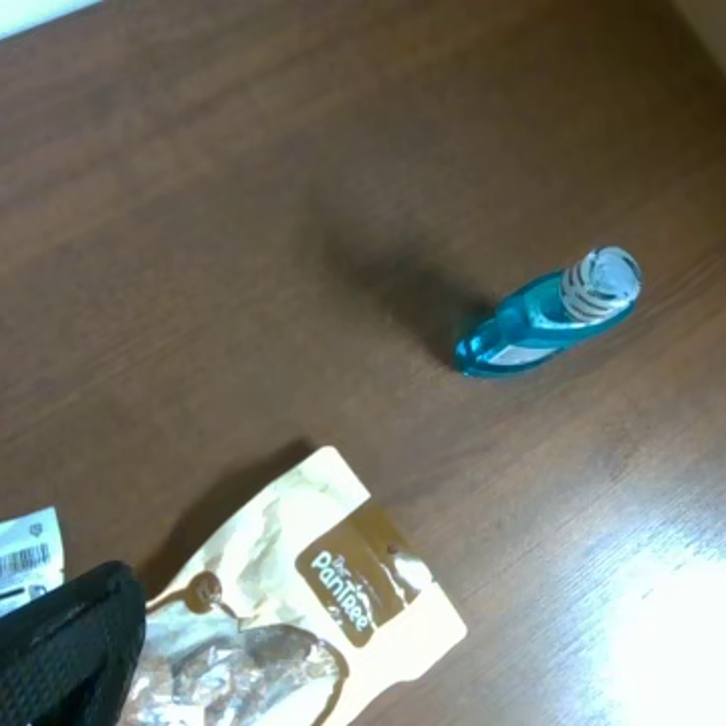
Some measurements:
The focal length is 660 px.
TCP approach offset of the cream packet located at (x=301, y=618) = 214 millimetres
the cream packet located at (x=301, y=618) L-R distance from jaws = left: 91 millimetres
required lateral move for the barcode located at (x=23, y=561) = left
tool tip to the barcode located at (x=23, y=561) along axis = 219 millimetres
